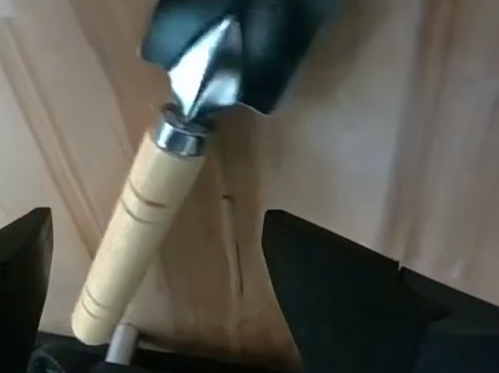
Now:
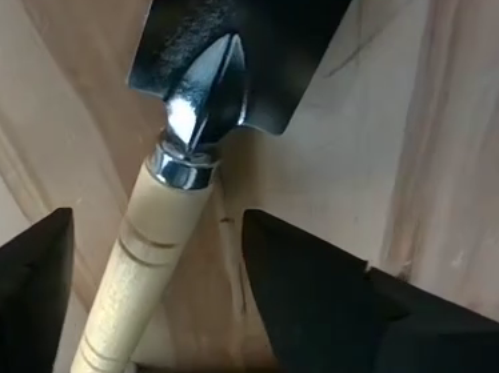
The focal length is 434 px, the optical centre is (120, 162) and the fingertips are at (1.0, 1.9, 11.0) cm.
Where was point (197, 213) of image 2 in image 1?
[192, 178]
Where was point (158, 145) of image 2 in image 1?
[161, 114]
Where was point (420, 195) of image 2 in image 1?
[416, 196]
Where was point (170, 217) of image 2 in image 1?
[166, 180]
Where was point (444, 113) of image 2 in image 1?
[439, 116]
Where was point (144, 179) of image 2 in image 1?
[147, 143]
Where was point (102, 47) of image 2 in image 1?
[122, 24]
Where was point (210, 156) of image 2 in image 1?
[206, 128]
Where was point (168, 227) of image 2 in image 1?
[164, 188]
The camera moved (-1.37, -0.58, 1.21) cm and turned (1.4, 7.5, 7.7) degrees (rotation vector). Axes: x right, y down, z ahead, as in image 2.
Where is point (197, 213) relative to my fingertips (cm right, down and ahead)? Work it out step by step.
Same point in image 1: (192, 178)
Lens distortion: small
Without the rotation = (192, 178) rotated by (-1.4, -7.5, -7.7) degrees = (137, 182)
Parallax in x = 137 - 197 = -60 px
Pixels from centre = 137 - 120 = 17 px
Depth = (focal length * move right - pixels from centre * move ahead) / parallax = (434 * (-1.37) - 17 * 1.21) / (-60) = (-594.58 - 20.57) / (-60) = -615.15 / (-60) = 10.3 cm
Right of the camera = (x - centre x) * depth / focal length = (197 - 120) * 10.3 / 434 = 1.8 cm
Down from the camera = (y - centre y) * depth / focal length = (213 - 162) * 10.3 / 434 = 1.2 cm
From the fingertips = (right, down, depth) - fingertips = (1.8, 1.2, 10.3) - (1.0, 1.9, 11.0) = (0.8, -0.7, -0.7) cm
Between the fingers? yes
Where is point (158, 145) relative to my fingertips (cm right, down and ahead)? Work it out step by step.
Same point in image 1: (161, 114)
Lens distortion: small
Without the rotation = (161, 114) rotated by (-1.4, -7.5, -7.7) degrees = (98, 124)
Parallax in x = 98 - 158 = -60 px
Pixels from centre = 98 - 120 = -22 px
Depth = (focal length * move right - pixels from centre * move ahead) / parallax = (434 * (-1.37) - (-22) * 1.21) / (-60) = (-594.58 - (-26.62)) / (-60) = -567.96 / (-60) = 9.5 cm
Right of the camera = (x - centre x) * depth / focal length = (158 - 120) * 9.5 / 434 = 0.8 cm
Down from the camera = (y - centre y) * depth / focal length = (145 - 162) * 9.5 / 434 = -0.4 cm
From the fingertips = (right, down, depth) - fingertips = (0.8, -0.4, 9.5) - (1.0, 1.9, 11.0) = (-0.2, -2.3, -1.5) cm
Between the fingers? no
